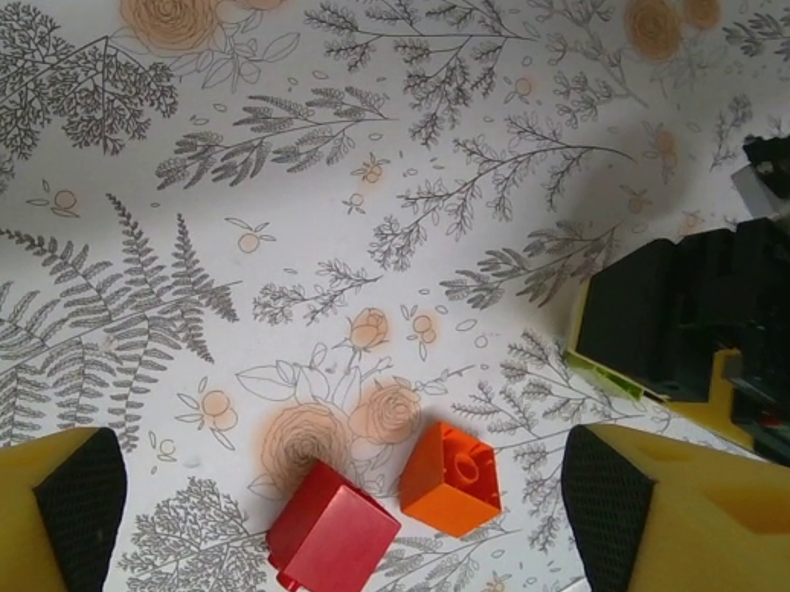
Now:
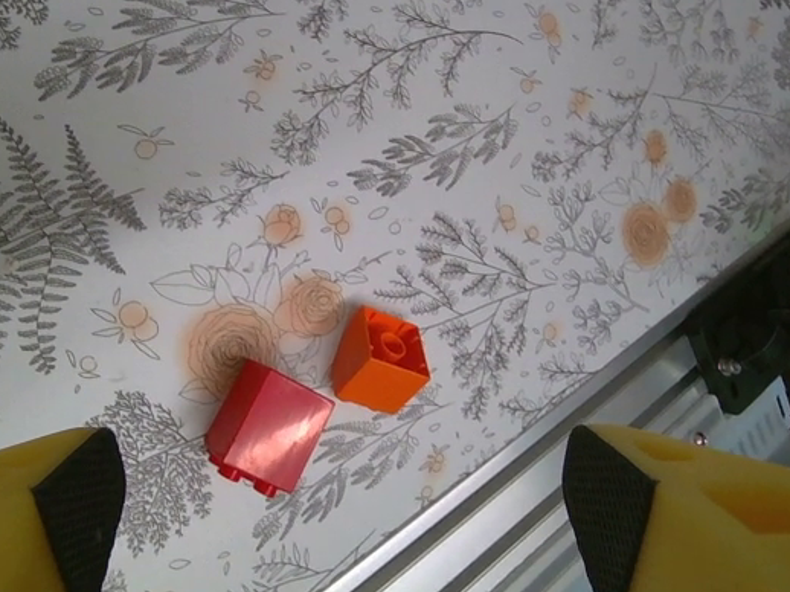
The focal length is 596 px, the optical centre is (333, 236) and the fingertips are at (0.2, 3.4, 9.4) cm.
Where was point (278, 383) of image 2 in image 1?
[344, 489]
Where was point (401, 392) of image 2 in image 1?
[469, 519]
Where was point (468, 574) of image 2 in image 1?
out of view
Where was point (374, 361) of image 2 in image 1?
[447, 487]
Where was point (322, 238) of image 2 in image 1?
[407, 346]
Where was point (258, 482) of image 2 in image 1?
out of view
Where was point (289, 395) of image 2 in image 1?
[353, 503]
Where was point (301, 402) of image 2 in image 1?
[364, 512]
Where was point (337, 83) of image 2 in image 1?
[441, 191]
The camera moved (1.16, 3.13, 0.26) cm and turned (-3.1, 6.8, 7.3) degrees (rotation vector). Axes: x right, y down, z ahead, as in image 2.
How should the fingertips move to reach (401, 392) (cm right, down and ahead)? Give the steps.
Same point in image 1: (469, 519)
Lens distortion: small
With the camera's turn undone = (469, 519) rotated by (3.1, -6.8, -7.3) degrees = (425, 461)
Disparity in y = 461 - 392 = 69 px
Pixels from centre = 461 - 236 = 225 px
Depth = (focal length * move down - pixels from centre * move ahead) / disparity = (596 * 3.13 - 225 * 0.26) / 69 = (1865.48 - 58.5) / 69 = 1806.98 / 69 = 26.2 cm
Right of the camera = (x - centre x) * depth / focal length = (401 - 333) * 26.2 / 596 = 3.0 cm
Down from the camera = (y - centre y) * depth / focal length = (392 - 236) * 26.2 / 596 = 6.9 cm
Offset = (right, down, depth) - fingertips = (3.0, 6.9, 26.2) - (0.2, 3.4, 9.4) = (2.8, 3.5, 16.8) cm
Between the fingers? no
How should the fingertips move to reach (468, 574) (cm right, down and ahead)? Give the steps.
Same point in image 1: out of view, so can't triangulate
Depth ≈ 29.3 cm
Right of the camera ≈ 6.8 cm
Down from the camera ≈ 16.8 cm
Offset = (right, down, depth) - fingertips = (6.8, 16.8, 29.3) - (0.2, 3.4, 9.4) = (6.6, 13.4, 19.9) cm
Between the fingers? no
